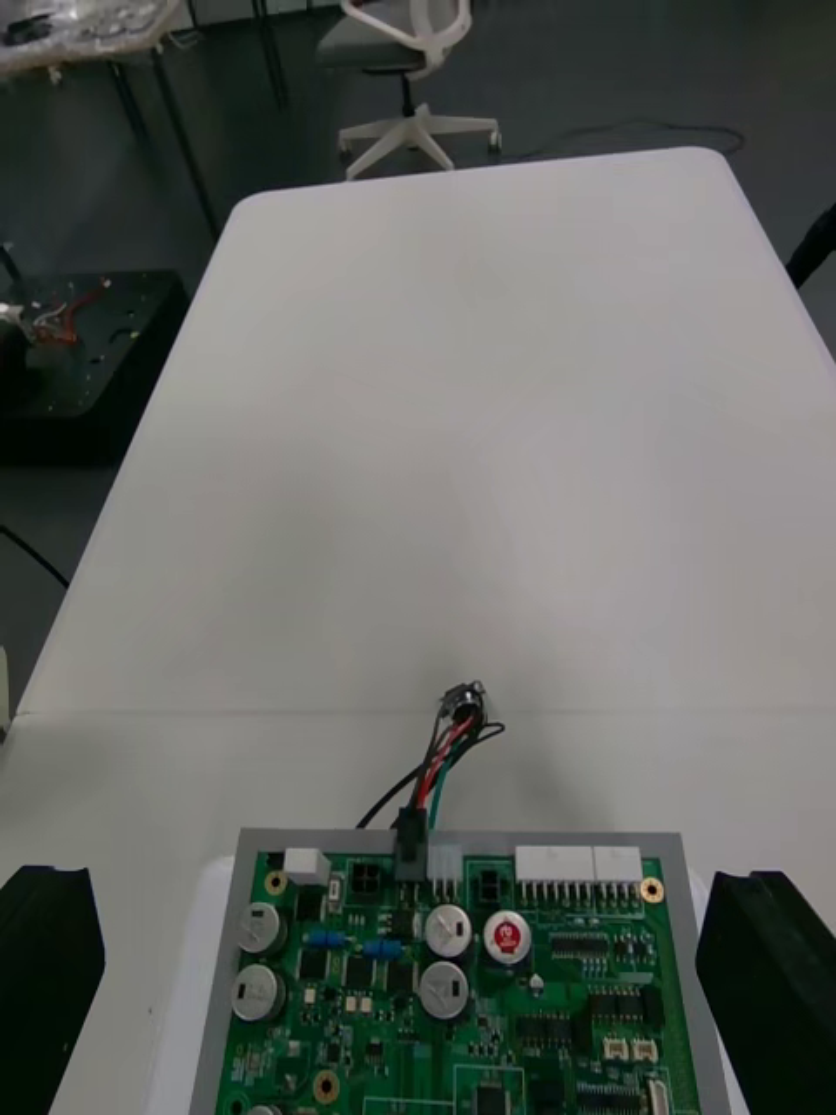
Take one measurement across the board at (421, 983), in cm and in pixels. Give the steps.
True span ≈ 15.3 cm
Endpoints: (281, 983), (678, 983)
Apparent span = 678 − 281 = 397 px
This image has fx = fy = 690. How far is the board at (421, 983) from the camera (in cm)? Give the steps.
Depth = focal length × true span ÷ apparent span = 690 × 15.3 ÷ 397 = 26.6 cm
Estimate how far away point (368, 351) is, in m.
0.779
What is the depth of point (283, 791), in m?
0.475
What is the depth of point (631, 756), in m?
0.458
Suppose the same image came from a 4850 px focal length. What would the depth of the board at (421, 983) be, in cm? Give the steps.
Depth = focal length × true span ÷ apparent span = 4850 × 15.3 ÷ 397 = 186.9 cm
